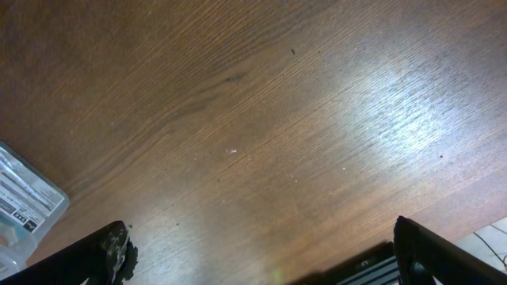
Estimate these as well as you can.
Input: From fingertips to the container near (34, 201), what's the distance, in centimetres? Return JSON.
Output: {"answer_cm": 28.6}
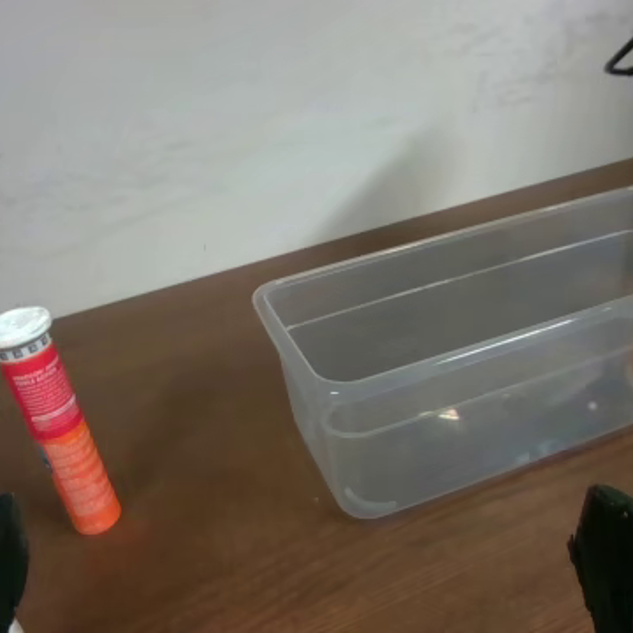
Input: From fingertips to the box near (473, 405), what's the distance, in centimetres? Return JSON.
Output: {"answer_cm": 21.7}
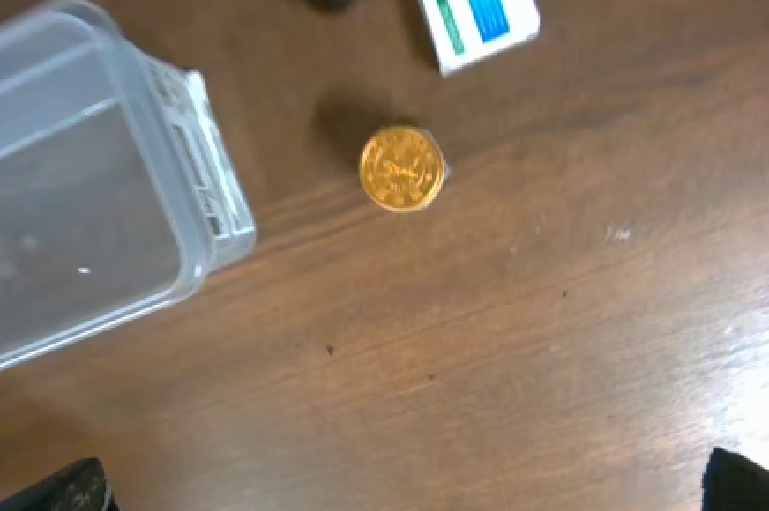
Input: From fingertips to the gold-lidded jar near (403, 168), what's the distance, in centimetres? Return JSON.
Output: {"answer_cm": 19.4}
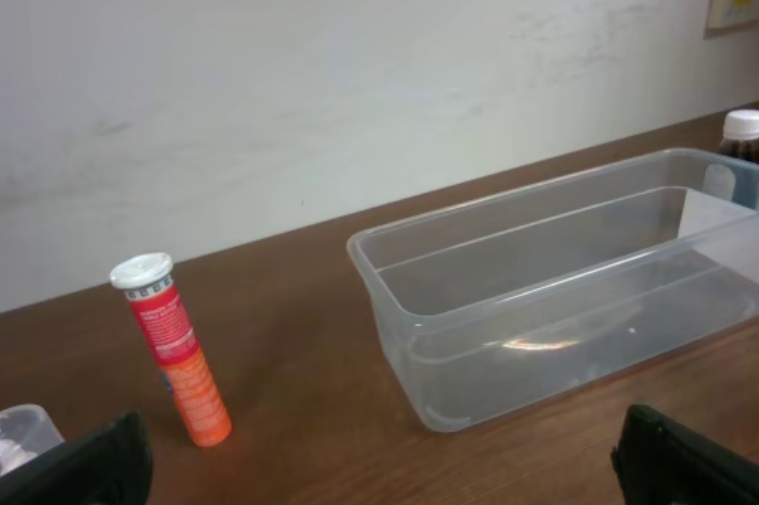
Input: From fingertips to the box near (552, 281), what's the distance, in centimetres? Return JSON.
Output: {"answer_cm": 21.0}
